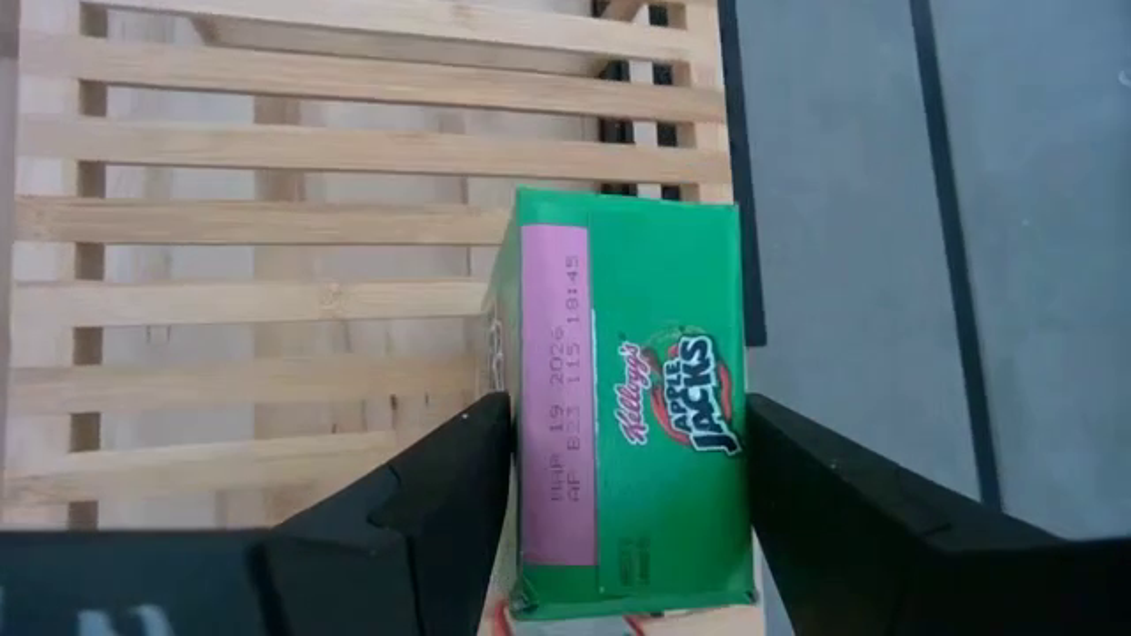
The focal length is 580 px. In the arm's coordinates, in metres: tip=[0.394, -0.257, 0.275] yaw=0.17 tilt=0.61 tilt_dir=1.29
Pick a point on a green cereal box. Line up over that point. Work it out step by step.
Green cereal box: pixel (614, 299)
Spot straight below the gripper: (628, 419)
Gap right in the image ~ -0.008 m
Gap up in the image ~ 0.020 m
Image right, in the arm's axes = (cos(yaw), sin(yaw)) = (cos(0.17), sin(0.17)) = (0.986, 0.169)
Image up, in the arm's axes = (-sin(yaw), cos(yaw)) = (-0.169, 0.986)
Move = gap right * image right + gap up * image up = -0.008 * (0.986, 0.169) + 0.020 * (-0.169, 0.986) = (-0.011, 0.018) m
Goal = tip + move = (0.394, -0.257) + (-0.011, 0.018) = (0.383, -0.239) m
Distance to move = sqrt((-0.011)**2 + 0.018**2) = 0.021 m
Already lined up (within 0.02 m)? 0.021 >= 0.02, so no
